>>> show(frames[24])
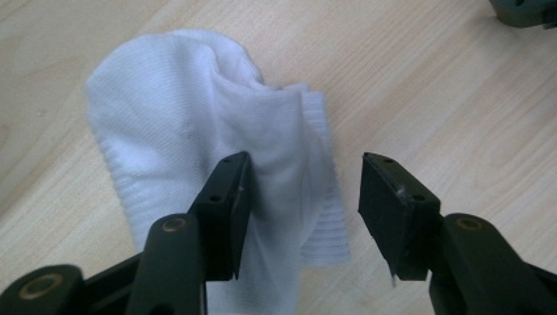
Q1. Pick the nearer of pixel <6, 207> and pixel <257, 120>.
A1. pixel <257, 120>

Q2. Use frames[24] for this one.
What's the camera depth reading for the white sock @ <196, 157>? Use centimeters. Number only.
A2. 10.0

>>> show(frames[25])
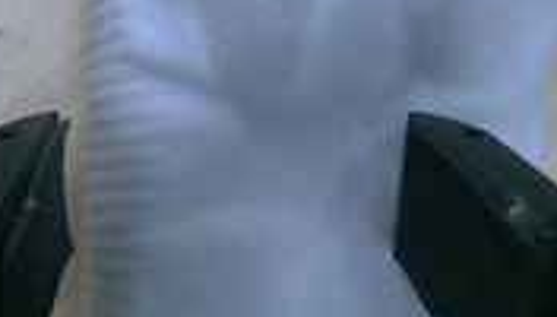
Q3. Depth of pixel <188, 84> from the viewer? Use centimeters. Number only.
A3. 9.9

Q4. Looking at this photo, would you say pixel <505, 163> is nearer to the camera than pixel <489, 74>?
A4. Yes.

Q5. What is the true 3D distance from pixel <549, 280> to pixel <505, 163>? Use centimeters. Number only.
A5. 2.0

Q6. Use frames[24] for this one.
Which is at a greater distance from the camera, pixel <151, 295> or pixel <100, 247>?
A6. pixel <100, 247>

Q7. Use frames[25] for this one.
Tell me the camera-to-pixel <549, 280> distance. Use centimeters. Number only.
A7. 7.4

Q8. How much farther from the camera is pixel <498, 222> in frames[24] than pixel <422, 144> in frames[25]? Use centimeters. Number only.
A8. 4.9

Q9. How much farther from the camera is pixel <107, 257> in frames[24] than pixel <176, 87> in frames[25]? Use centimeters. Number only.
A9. 2.7

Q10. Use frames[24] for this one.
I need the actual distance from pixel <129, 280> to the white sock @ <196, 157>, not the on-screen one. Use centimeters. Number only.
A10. 4.8

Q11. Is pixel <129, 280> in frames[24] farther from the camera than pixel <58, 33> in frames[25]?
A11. No.

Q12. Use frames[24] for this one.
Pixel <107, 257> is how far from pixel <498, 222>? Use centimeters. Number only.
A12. 19.0

